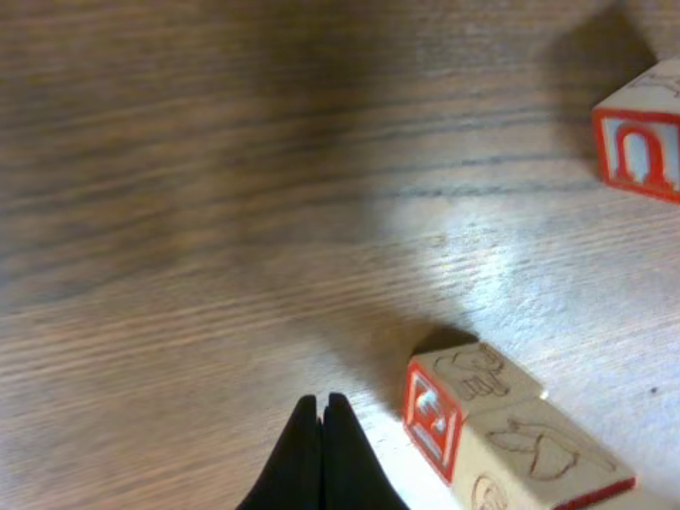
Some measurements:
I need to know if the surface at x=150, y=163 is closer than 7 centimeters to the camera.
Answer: no
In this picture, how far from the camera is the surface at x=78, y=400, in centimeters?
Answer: 11.5 centimeters
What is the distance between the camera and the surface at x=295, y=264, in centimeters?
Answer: 12.5 centimeters
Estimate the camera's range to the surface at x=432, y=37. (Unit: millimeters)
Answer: 119 millimeters
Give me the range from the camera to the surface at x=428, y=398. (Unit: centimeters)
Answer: 14.5 centimeters
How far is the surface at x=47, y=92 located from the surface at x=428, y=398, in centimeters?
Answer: 12.9 centimeters
